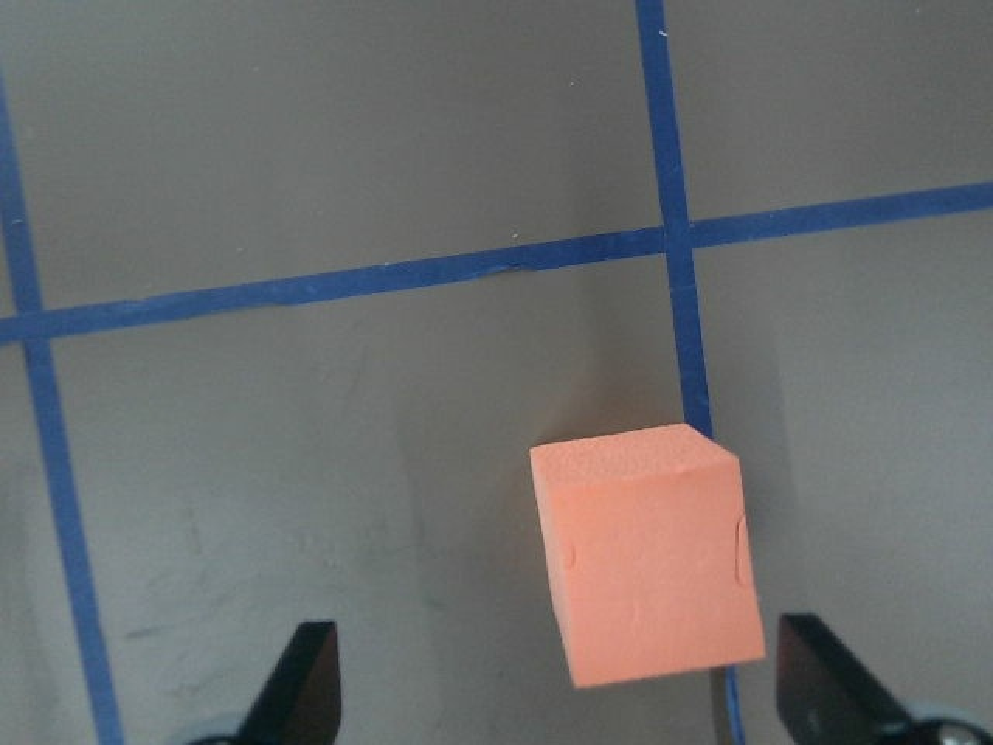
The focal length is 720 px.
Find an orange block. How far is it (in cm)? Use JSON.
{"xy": [640, 508], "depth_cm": 20.9}
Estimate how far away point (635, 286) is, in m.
0.262
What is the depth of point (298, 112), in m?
0.251
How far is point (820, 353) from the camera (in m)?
0.266
